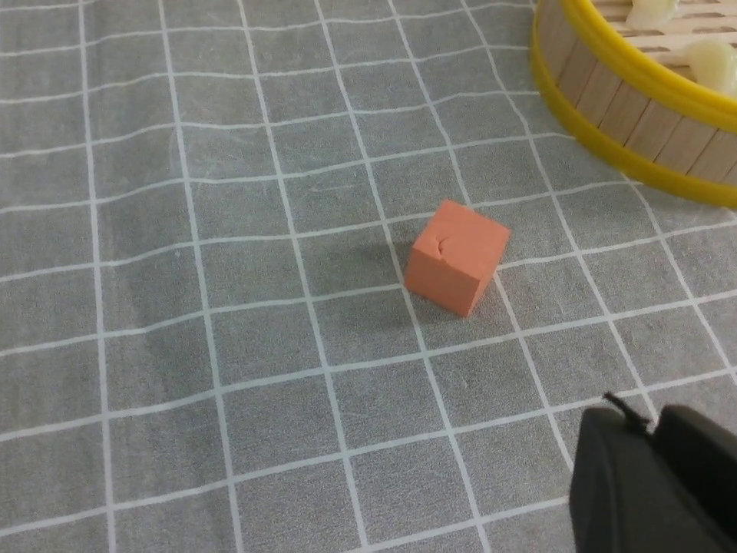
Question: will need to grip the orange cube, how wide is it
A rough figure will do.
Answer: roughly 38 millimeters

